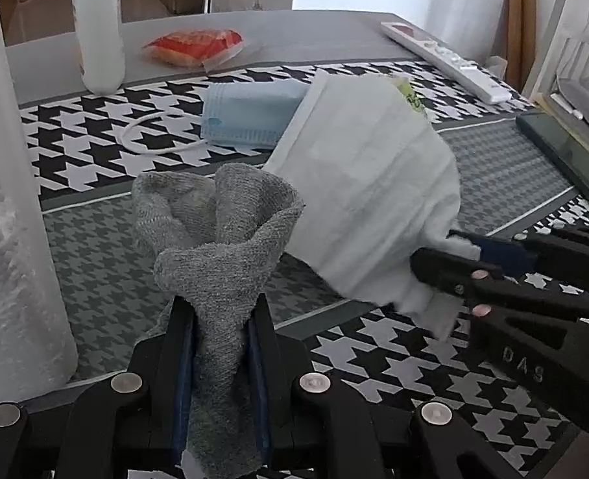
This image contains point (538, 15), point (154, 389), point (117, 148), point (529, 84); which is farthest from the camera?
point (538, 15)

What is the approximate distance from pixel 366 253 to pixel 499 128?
0.266m

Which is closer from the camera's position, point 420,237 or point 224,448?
point 224,448

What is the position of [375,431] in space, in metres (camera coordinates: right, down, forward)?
(0.017, 0.036, 0.069)

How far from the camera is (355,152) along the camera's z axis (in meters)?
0.192

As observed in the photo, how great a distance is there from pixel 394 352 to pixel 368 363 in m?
0.014

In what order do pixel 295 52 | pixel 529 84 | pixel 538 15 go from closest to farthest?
1. pixel 295 52
2. pixel 529 84
3. pixel 538 15

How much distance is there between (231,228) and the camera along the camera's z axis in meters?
0.118

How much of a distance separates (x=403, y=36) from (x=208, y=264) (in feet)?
1.471

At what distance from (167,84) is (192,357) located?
0.867 ft

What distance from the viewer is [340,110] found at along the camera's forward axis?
20.5 centimetres

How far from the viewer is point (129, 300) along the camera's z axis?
6.61 inches

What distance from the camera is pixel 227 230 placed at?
119 mm

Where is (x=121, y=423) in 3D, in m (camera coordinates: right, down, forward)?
(-0.031, 0.036, 0.066)

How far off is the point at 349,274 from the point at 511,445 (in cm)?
12.1

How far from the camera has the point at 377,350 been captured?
6.95 inches

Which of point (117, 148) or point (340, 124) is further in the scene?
point (117, 148)

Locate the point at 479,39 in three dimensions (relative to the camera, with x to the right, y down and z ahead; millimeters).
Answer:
(1055, -1030, 1812)

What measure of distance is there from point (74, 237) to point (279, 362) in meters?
0.147

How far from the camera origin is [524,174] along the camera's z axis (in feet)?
0.998

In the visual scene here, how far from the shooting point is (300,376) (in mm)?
84

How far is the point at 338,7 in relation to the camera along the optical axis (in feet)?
4.299

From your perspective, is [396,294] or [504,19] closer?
[396,294]
